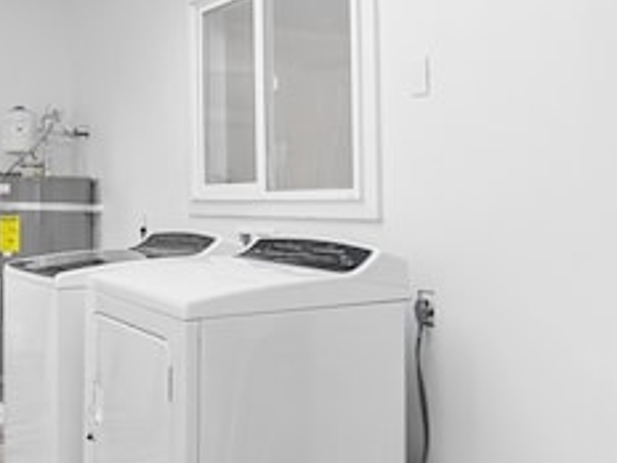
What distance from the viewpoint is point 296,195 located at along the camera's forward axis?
2.96 m

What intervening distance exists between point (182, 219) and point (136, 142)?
62 cm

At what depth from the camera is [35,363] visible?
2.81 m

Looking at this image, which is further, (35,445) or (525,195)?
(35,445)

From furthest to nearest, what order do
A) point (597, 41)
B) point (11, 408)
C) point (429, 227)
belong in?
1. point (11, 408)
2. point (429, 227)
3. point (597, 41)

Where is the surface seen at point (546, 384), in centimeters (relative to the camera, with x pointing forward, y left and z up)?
(212, -58, -37)

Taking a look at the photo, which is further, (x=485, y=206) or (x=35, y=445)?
(x=35, y=445)

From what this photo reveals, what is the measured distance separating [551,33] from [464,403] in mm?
1003

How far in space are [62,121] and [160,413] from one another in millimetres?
3292

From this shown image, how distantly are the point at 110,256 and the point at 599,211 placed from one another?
1695 mm

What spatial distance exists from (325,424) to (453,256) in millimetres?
578

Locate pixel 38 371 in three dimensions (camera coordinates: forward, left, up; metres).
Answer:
(2.79, 0.87, -0.45)

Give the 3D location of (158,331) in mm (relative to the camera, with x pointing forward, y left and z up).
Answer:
(2082, 363, -239)

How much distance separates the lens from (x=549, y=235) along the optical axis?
2087 mm

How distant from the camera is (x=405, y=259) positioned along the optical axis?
97.8 inches

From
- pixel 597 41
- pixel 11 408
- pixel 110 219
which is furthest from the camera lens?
pixel 110 219

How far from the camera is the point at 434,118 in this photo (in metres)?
2.38

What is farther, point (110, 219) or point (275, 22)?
point (110, 219)

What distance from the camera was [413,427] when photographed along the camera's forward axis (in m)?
2.58

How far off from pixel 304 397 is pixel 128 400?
1.52ft

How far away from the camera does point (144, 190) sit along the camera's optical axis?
4027 mm

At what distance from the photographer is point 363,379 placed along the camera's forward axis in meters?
2.22

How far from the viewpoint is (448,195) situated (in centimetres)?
236
